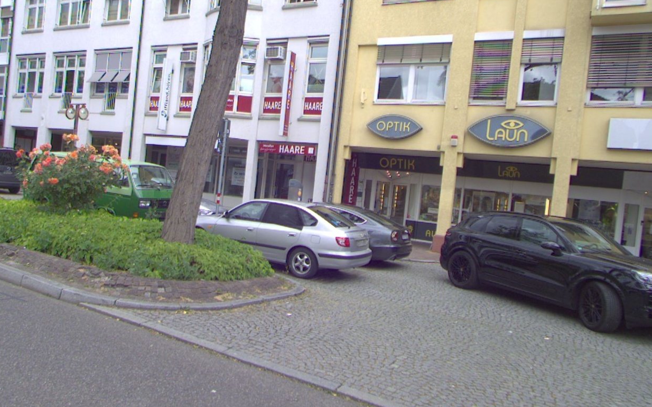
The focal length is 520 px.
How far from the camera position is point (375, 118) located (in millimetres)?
18464

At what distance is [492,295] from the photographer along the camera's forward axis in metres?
10.9

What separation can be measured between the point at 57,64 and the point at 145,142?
7982mm

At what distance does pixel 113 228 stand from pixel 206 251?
1588 mm

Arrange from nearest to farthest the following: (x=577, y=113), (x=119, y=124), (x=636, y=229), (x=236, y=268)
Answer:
(x=236, y=268), (x=577, y=113), (x=636, y=229), (x=119, y=124)

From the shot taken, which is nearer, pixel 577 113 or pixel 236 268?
pixel 236 268

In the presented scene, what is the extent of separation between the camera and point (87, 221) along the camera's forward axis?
8.35m

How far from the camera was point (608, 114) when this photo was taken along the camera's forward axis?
1546cm

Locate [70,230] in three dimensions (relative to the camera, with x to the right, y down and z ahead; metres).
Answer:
(-3.84, 0.40, 7.52)

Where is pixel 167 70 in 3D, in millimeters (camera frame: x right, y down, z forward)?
(-6919, -5584, 22151)

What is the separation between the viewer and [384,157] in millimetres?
20557

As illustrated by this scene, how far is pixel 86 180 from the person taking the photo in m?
8.98

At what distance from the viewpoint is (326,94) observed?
62.8ft

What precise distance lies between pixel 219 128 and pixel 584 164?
1308cm

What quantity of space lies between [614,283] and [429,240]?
11.3m

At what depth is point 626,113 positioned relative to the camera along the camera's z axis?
1529cm

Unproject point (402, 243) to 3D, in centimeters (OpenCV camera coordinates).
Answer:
(184, 92, 1288)

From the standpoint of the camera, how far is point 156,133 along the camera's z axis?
901 inches

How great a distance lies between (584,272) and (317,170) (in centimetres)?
1133

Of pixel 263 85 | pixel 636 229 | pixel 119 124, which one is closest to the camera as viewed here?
pixel 636 229

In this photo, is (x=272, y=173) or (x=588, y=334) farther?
(x=272, y=173)

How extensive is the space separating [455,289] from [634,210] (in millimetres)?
9931

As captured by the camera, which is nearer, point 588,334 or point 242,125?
point 588,334
